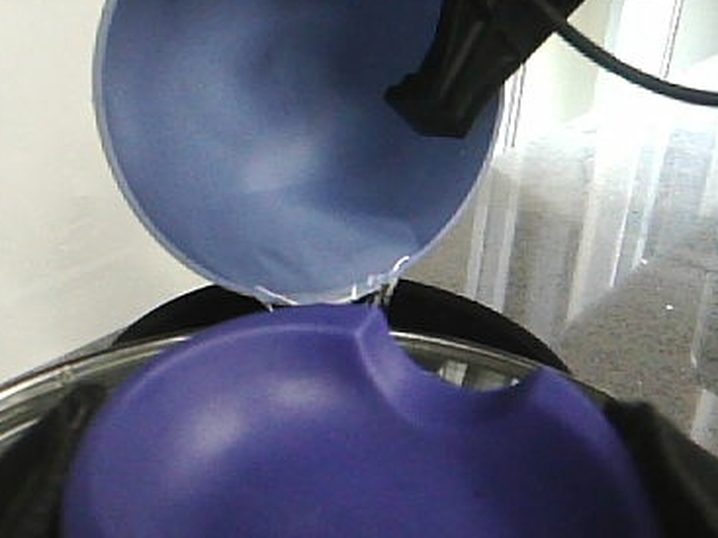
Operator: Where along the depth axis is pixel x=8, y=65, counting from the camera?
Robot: Estimated at 480 mm.
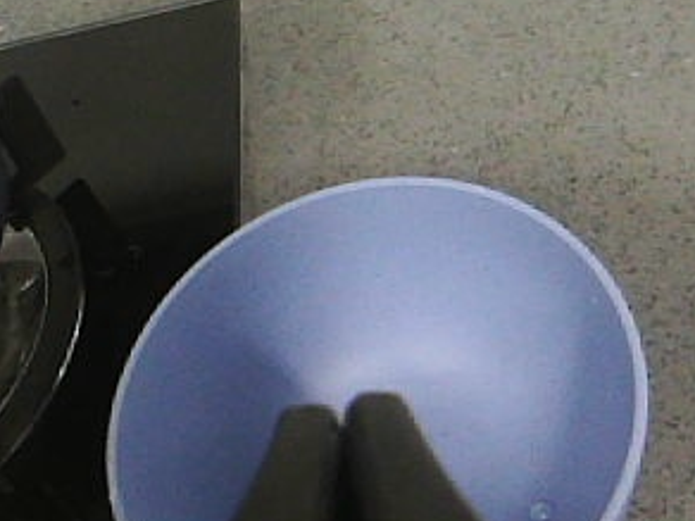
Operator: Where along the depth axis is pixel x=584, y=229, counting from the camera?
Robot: Estimated at 425 mm.
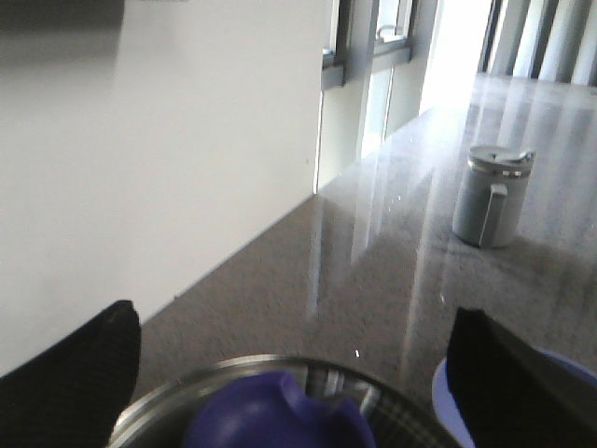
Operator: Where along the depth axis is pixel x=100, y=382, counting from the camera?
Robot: Estimated at 91 mm.
